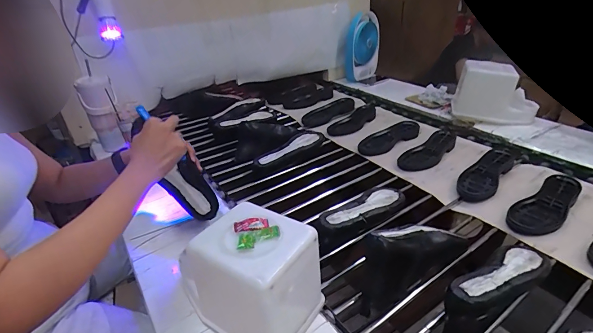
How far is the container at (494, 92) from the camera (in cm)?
114.9
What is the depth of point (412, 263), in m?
0.601
